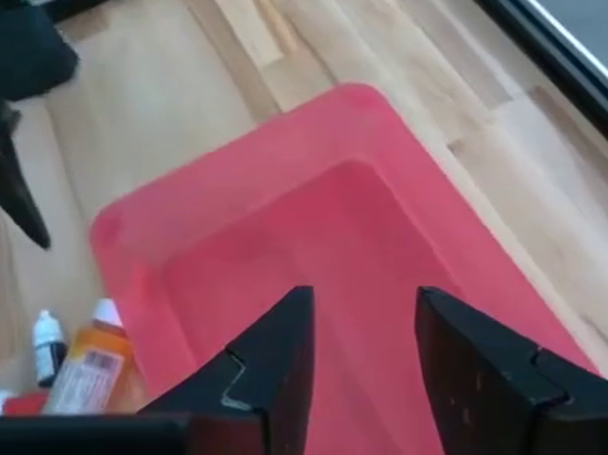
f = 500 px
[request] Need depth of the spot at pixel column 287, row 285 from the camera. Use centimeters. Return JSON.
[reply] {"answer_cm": 32.0}
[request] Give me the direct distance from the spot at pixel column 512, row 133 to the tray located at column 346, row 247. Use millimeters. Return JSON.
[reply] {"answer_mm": 144}
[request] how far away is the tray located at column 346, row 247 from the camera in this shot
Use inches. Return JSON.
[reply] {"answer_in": 12.8}
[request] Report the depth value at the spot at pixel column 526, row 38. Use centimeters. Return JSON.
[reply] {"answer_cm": 36.6}
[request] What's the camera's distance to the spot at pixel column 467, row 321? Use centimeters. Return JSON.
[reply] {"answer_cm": 8.4}
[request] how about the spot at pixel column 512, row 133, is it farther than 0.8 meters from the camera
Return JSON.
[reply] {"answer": false}
